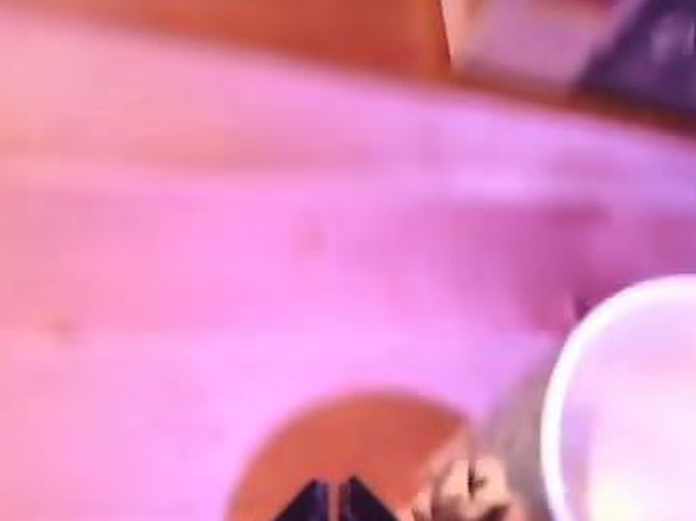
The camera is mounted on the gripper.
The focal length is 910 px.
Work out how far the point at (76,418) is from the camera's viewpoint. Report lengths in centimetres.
About 20.8 cm.
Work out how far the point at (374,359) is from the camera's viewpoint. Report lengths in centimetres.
About 24.3 cm.
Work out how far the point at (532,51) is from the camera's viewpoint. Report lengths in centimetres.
About 29.4 cm.
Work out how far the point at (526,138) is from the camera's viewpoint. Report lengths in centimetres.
About 30.4 cm.
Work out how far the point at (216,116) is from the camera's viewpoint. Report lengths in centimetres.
About 26.7 cm.
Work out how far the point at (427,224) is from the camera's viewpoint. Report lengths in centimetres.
About 27.3 cm.
